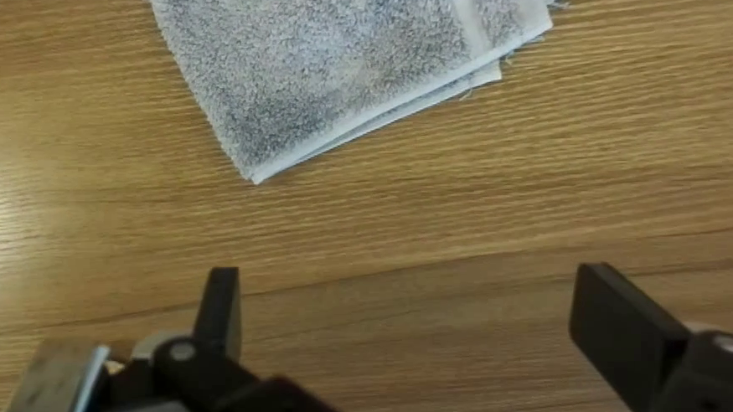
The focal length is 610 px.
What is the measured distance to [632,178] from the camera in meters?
0.338

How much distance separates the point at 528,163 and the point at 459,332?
4.10 inches

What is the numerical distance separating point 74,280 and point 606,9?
0.325 m

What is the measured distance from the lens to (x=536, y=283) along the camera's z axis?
1.161 feet

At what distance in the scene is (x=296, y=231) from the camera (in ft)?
1.133

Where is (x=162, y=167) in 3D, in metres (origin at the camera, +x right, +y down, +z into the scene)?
(-0.113, -0.022, 0.334)

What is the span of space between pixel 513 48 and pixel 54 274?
0.289m

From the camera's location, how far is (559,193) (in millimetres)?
339

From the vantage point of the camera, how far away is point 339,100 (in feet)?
1.060

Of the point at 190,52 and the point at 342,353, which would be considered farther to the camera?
the point at 342,353

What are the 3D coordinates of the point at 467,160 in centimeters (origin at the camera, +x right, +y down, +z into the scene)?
(5.3, -2.4, 33.5)

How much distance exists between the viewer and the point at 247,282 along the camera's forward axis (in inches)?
13.93

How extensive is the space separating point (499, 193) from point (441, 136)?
4.5 cm

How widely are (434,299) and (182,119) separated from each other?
0.173m

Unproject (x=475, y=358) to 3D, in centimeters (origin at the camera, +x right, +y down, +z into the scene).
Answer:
(6.3, 9.0, 36.6)

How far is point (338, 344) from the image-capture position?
363 millimetres

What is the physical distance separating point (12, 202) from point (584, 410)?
1.175 ft

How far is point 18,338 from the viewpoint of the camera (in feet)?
1.199

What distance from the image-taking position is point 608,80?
32.4cm
